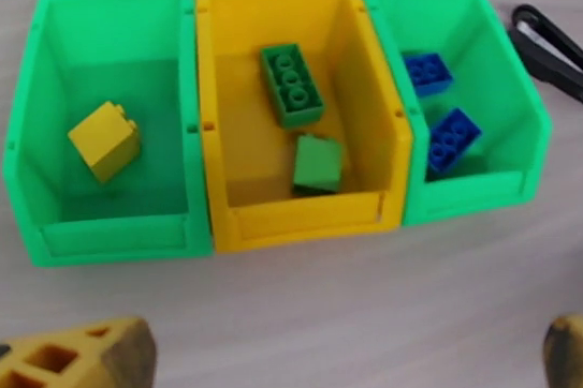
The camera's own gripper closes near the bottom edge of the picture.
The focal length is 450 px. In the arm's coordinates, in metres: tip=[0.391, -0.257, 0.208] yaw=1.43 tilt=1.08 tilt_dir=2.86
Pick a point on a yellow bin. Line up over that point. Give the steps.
Yellow bin: pixel (212, 143)
Going straight down, the gripper lands at: (259, 374)
Offset right in the image ≈ -0.042 m
Offset up in the image ≈ 0.113 m
Image right, in the arm's axes = (cos(yaw), sin(yaw)) = (cos(1.43), sin(1.43)) = (0.140, 0.990)
Image up, in the arm's axes = (-sin(yaw), cos(yaw)) = (-0.990, 0.140)
Move = offset right * image right + offset up * image up = -0.042 * (0.140, 0.990) + 0.113 * (-0.990, 0.140) = (-0.118, -0.026) m
New position = tip + move = (0.391, -0.257) + (-0.118, -0.026) = (0.273, -0.283) m
Length of the move = sqrt((-0.118)^2 + (-0.026)^2) = 0.121 m
Lined up before the move (within 0.02 m)? 0.121 >= 0.02, so no
